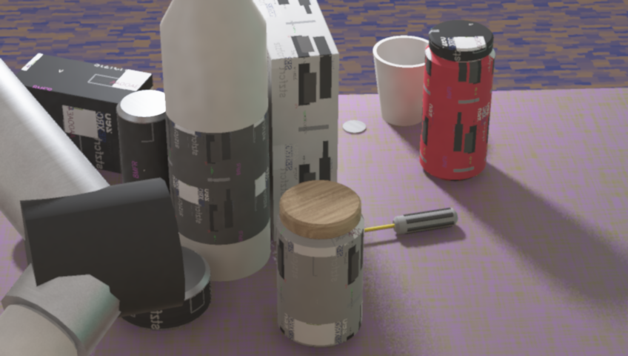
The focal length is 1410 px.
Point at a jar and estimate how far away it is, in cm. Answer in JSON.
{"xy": [320, 263], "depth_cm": 112.9}
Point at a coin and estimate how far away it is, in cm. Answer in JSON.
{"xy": [354, 127], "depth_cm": 147.5}
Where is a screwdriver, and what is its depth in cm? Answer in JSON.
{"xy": [421, 221], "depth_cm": 131.3}
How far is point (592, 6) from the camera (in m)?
3.439
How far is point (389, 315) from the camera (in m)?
1.220
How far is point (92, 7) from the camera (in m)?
3.427
